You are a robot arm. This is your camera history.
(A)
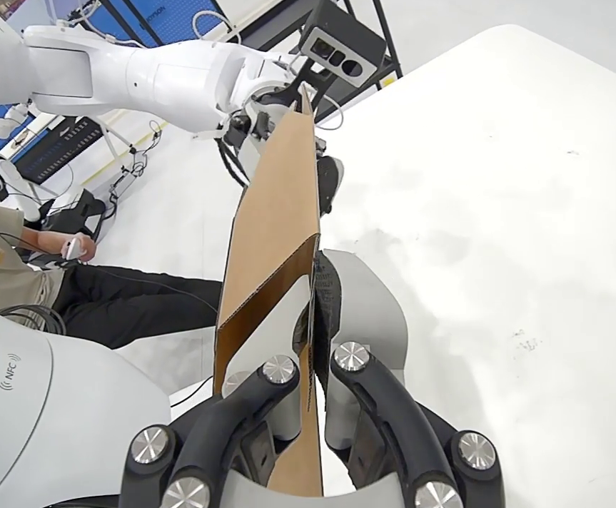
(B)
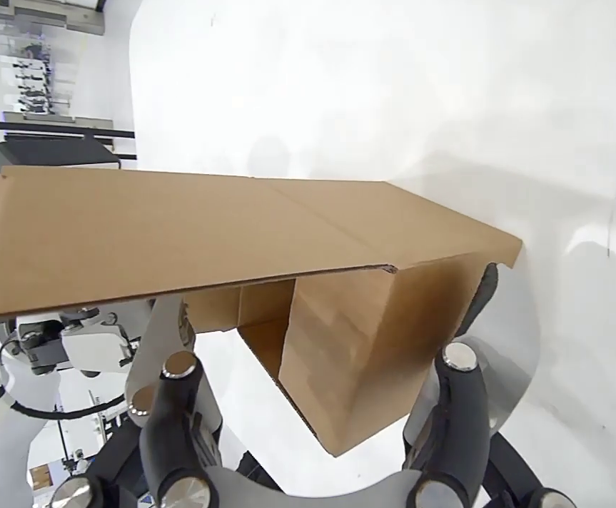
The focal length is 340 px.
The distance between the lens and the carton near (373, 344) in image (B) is 4.1 in.
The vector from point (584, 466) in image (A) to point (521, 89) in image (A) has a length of 20.8 in.
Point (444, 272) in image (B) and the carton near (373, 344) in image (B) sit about 1.2 in from each other.
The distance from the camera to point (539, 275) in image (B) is 4.9 in.
